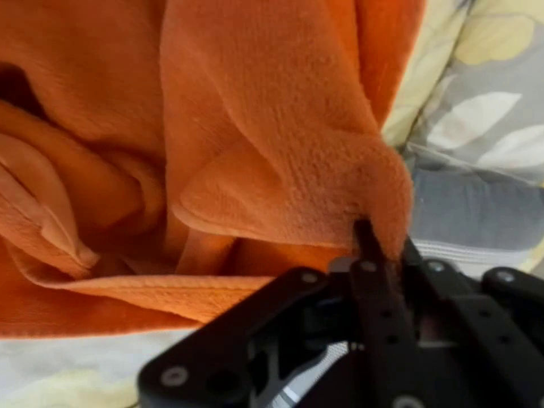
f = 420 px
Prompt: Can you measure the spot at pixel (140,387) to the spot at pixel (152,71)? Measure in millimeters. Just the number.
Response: 182

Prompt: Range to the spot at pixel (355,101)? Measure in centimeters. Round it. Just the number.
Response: 16

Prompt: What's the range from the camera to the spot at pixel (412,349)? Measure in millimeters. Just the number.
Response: 83

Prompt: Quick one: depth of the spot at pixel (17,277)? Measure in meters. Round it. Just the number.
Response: 0.24

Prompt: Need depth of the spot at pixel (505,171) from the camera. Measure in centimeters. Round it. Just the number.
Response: 62

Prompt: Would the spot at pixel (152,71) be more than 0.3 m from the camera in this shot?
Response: No

